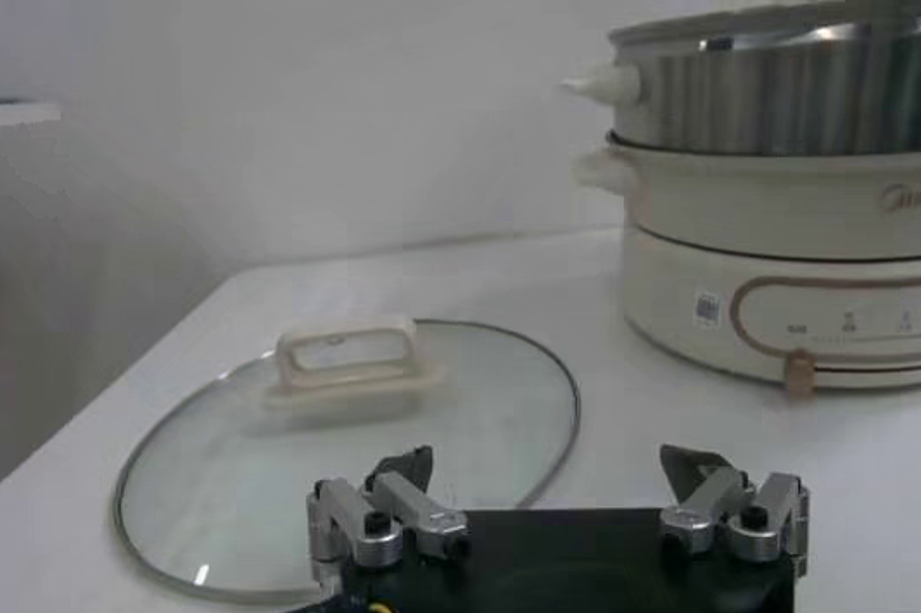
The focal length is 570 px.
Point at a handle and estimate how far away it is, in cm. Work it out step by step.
Location: (299, 379)
Edges: (343, 322), (350, 384)
Span in the image = √((350 - 343)² + (384 - 322)²) = 62 px
Real span ≈ 4.1 cm
Depth = focal length × real span / span in the image = 570 × 4.1 / 62 = 37.7 cm
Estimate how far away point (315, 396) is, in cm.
35.8
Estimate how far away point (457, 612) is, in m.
0.134
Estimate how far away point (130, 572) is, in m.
0.273
